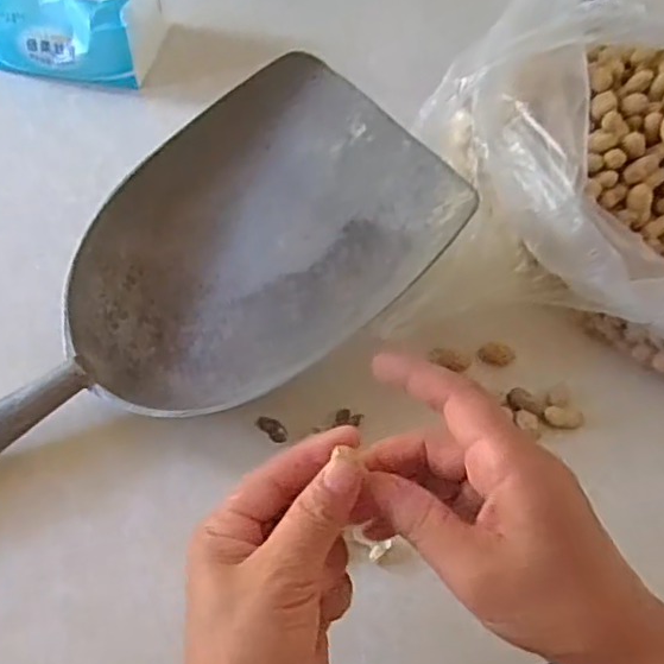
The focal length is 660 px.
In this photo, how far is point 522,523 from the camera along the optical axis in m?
0.257

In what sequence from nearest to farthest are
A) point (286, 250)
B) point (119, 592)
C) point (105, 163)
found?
point (119, 592), point (286, 250), point (105, 163)

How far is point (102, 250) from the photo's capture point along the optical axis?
1.460 feet

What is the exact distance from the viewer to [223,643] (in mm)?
241

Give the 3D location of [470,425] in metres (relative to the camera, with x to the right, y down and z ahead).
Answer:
(0.053, 0.040, 0.277)

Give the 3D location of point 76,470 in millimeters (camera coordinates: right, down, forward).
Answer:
(-162, 88, 389)

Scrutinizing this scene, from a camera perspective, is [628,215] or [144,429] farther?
[628,215]

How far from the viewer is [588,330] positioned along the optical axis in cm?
47.1

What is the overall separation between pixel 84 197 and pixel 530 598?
425 mm

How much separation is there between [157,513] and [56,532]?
0.206 ft

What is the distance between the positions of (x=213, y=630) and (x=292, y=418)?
18.6 centimetres

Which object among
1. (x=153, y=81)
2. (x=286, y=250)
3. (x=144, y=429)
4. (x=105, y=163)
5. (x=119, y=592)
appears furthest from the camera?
(x=153, y=81)

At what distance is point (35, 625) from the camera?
13.01 inches

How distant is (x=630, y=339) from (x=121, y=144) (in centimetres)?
39.5

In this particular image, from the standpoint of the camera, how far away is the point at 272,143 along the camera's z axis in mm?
467

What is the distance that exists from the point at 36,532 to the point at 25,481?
36 mm

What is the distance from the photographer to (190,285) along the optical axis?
45.8 centimetres

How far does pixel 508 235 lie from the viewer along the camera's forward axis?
1.580 ft

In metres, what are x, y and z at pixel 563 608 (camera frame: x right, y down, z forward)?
(0.081, 0.102, 0.248)

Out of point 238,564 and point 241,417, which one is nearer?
point 238,564

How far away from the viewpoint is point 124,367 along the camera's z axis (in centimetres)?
42.0

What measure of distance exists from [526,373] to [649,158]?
14.7 cm

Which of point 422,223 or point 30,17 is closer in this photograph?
point 422,223
